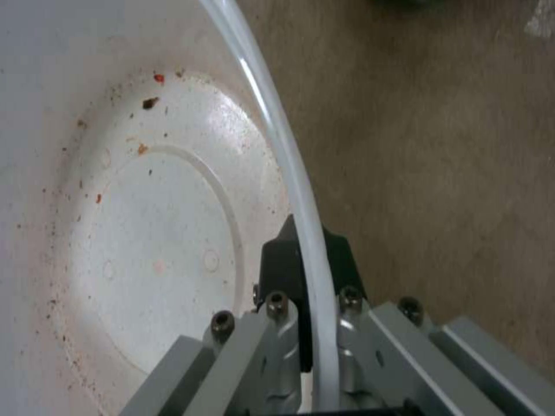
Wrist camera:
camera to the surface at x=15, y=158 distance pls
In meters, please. It's 0.18 m away.
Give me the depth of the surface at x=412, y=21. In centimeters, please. 58 cm.
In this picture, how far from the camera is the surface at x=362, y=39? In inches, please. Its depth is about 25 in.
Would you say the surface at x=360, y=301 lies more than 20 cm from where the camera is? no
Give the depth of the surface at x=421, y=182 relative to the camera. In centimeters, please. Roughly 63 cm from the viewpoint.
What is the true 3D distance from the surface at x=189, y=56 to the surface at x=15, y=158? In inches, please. Roughly 5 in in a straight line.
